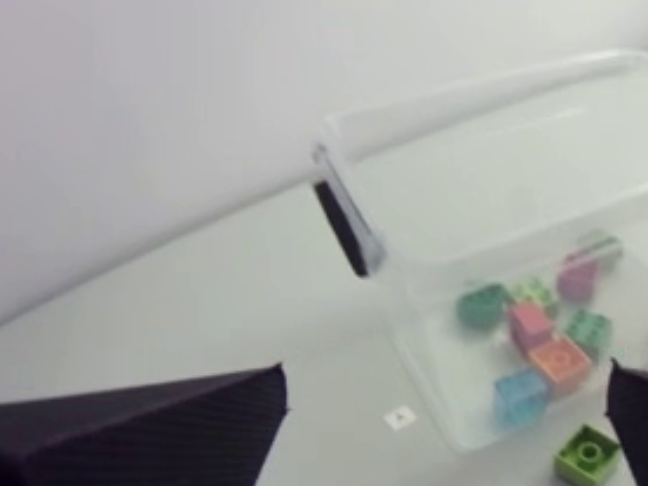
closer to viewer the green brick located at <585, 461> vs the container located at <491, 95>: the green brick
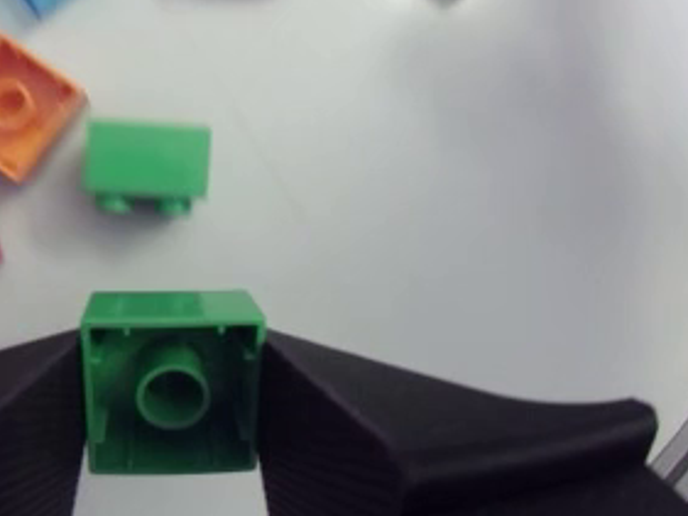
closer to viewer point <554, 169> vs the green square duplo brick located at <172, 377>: the green square duplo brick located at <172, 377>
